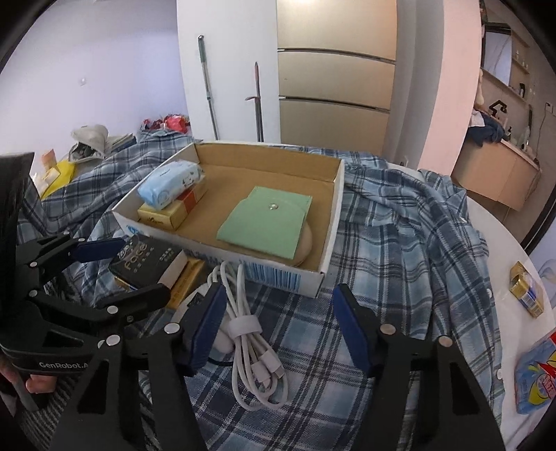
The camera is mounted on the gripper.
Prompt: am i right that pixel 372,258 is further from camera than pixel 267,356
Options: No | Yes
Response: Yes

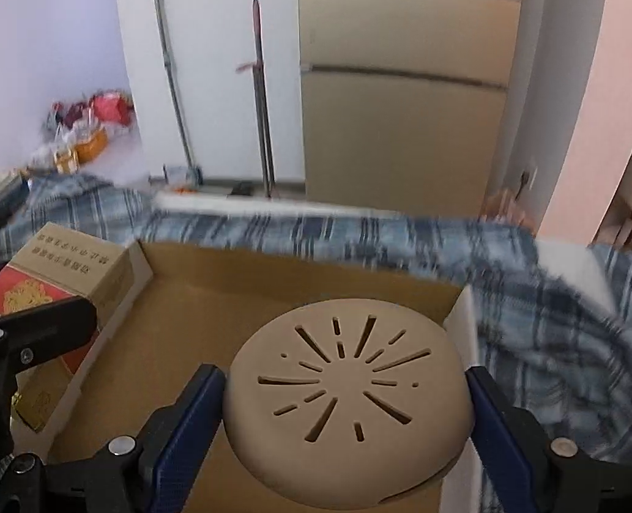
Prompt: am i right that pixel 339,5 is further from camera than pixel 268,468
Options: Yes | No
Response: Yes

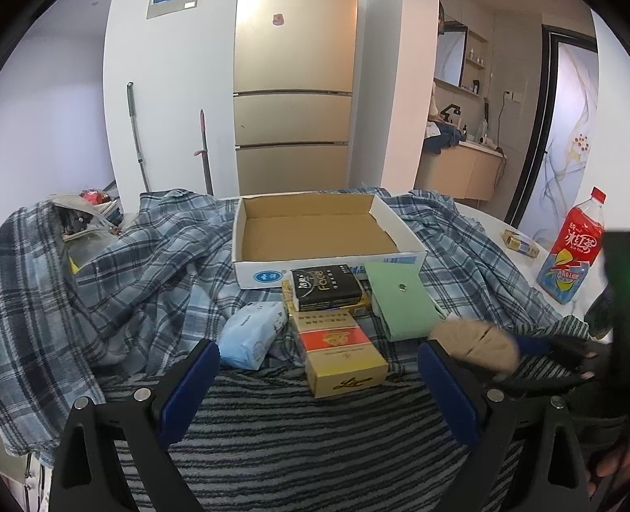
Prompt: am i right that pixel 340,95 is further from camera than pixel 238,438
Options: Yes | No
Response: Yes

